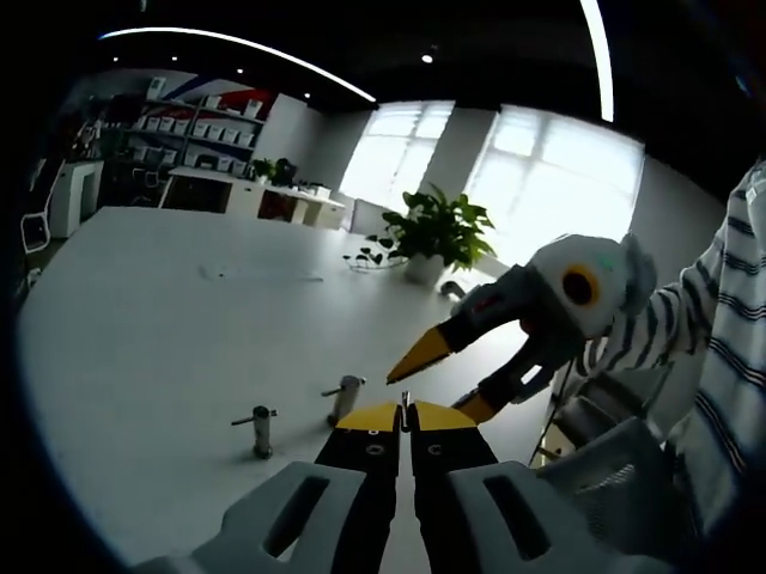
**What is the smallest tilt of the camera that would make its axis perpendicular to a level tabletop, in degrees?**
72°.

